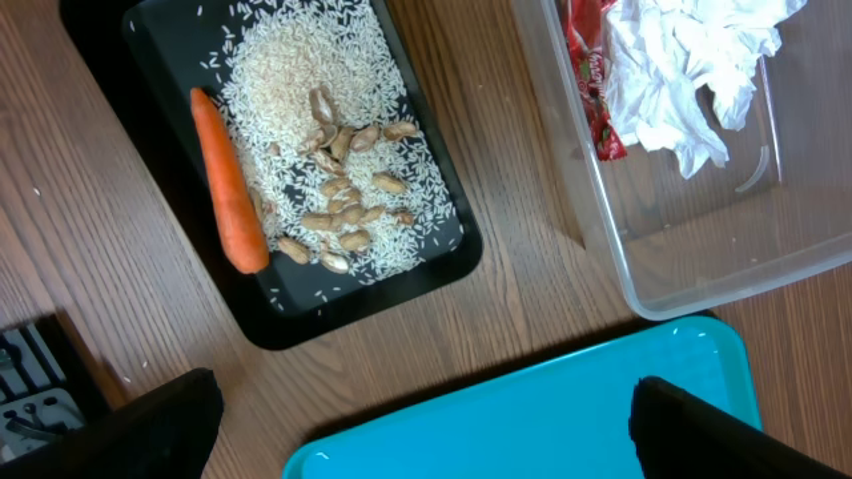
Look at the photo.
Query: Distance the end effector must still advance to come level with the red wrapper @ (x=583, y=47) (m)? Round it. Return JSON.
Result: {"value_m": 0.23}
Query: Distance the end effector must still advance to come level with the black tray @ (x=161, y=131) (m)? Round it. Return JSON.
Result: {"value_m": 0.24}
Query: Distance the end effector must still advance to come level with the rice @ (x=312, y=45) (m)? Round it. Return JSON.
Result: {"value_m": 0.25}
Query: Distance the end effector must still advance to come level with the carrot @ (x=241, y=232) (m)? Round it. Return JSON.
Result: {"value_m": 0.21}
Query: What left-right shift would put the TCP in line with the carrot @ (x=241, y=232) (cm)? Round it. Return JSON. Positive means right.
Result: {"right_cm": -13}
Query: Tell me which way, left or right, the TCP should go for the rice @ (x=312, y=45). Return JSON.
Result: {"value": "left"}
